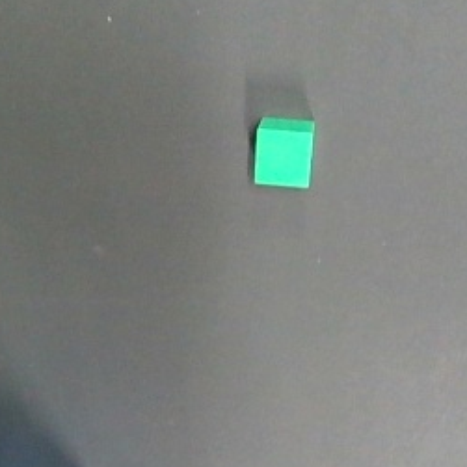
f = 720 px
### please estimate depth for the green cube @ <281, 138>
About 45 cm.

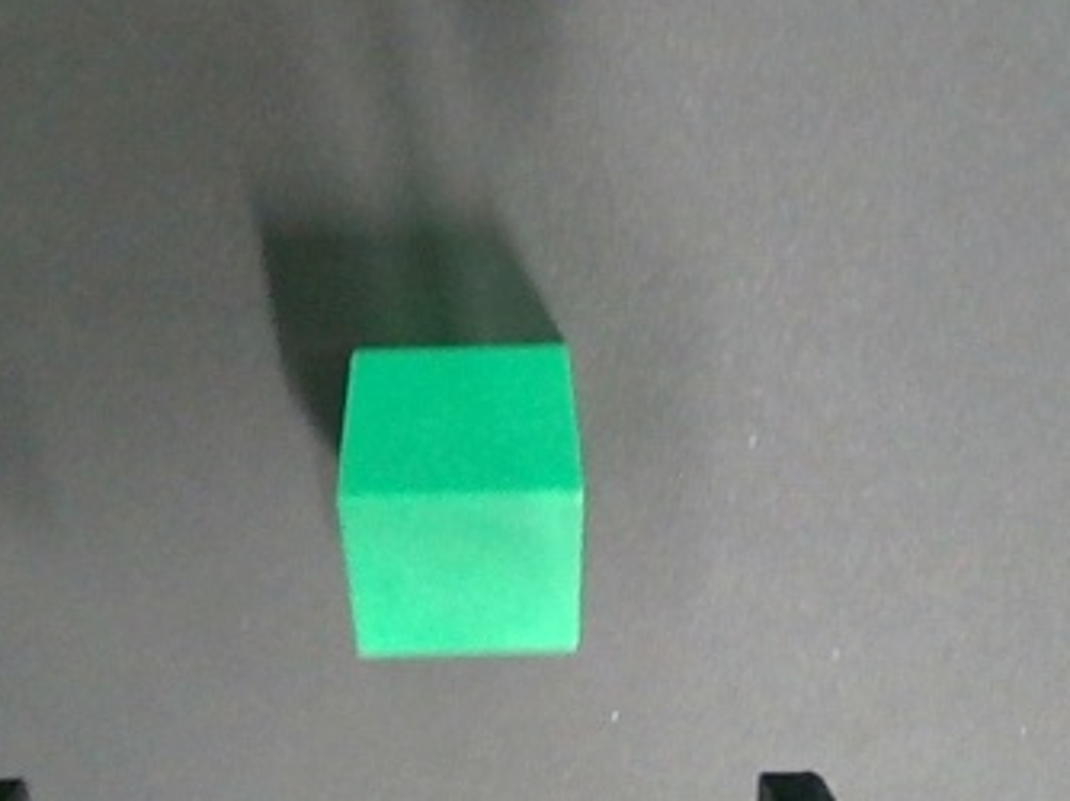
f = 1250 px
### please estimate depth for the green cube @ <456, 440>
About 18 cm.

